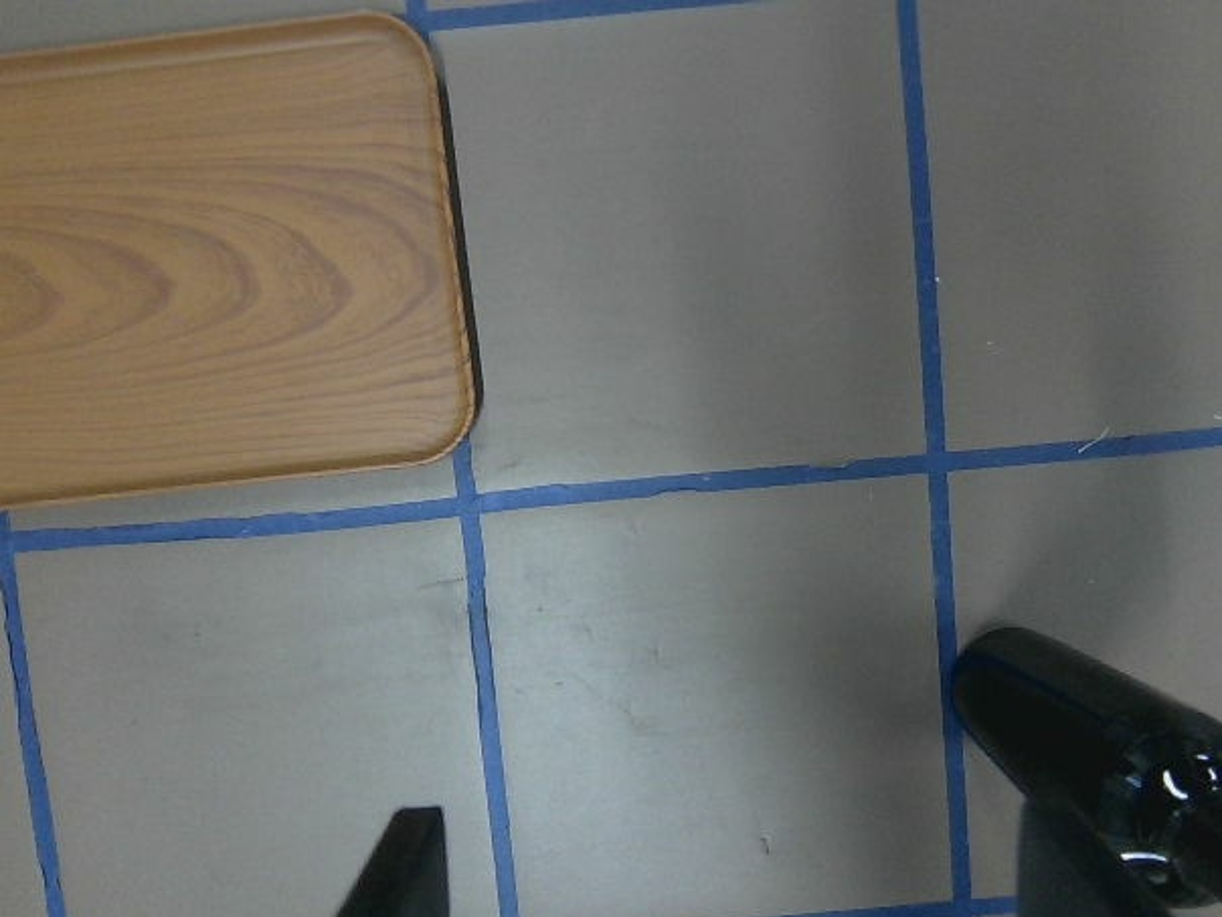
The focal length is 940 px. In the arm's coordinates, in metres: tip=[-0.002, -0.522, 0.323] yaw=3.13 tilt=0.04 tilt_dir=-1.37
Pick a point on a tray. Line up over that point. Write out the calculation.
Tray: pixel (231, 292)
Going straight down, the gripper lands at: (682, 556)
Error right in the image ≈ -0.227 m
Error up in the image ≈ 0.136 m
Image right, in the arm's axes = (cos(yaw), sin(yaw)) = (cos(3.13), sin(3.13)) = (-1.000, 0.012)
Image up, in the arm's axes = (-sin(yaw), cos(yaw)) = (-0.012, -1.000)
Move = error right × image right + error up × image up = -0.227 × (-1.000, 0.012) + 0.136 × (-0.012, -1.000) = (0.225, -0.139) m
New position = tip + move = (-0.002, -0.522) + (0.225, -0.139) = (0.223, -0.661) m
Length of the move = √(0.225² + (-0.139)²) = 0.264 m
Already lined up (within 0.02 m)? 0.264 ≥ 0.02, so no
